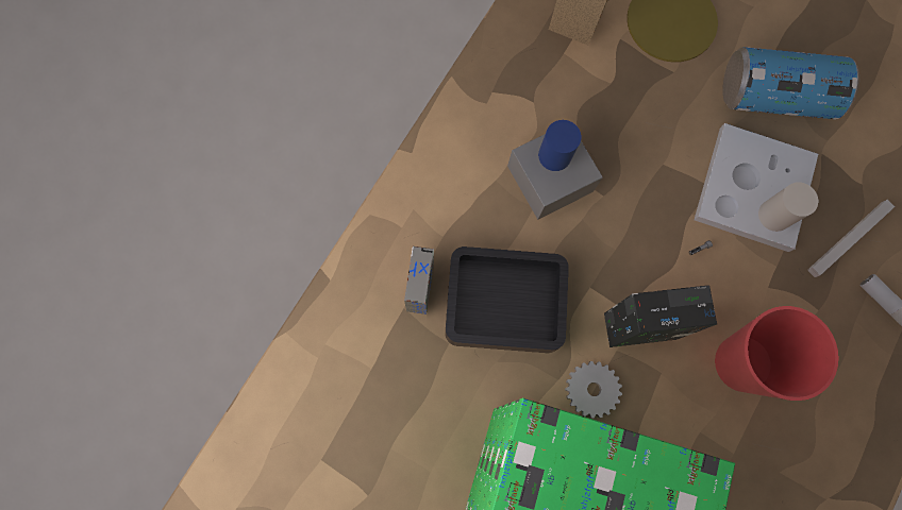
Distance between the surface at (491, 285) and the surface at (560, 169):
13.7 cm
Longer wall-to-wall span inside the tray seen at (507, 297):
10.2 cm
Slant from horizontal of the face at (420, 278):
0°
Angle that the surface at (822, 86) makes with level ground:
28°
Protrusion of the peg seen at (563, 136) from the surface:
5.1 cm
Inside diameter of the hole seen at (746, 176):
3.0 cm
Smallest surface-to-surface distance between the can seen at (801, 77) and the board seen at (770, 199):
1.6 cm
